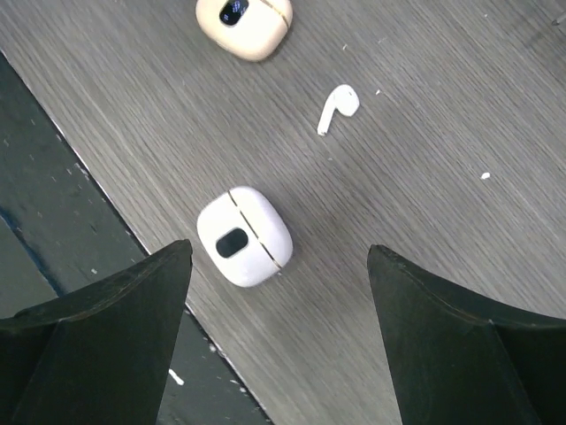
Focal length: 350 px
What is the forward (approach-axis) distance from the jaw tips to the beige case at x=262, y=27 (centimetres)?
About 11.8cm.

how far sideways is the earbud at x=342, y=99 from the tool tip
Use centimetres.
Approximately 3.5cm right.

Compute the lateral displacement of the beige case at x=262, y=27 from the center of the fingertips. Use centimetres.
It's 1.0cm left.

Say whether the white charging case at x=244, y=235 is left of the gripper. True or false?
True

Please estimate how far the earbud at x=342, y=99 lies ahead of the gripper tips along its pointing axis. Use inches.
The earbud at x=342, y=99 is 3.7in ahead.

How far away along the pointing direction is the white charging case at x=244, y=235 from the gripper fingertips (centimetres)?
Close to 2.7cm.

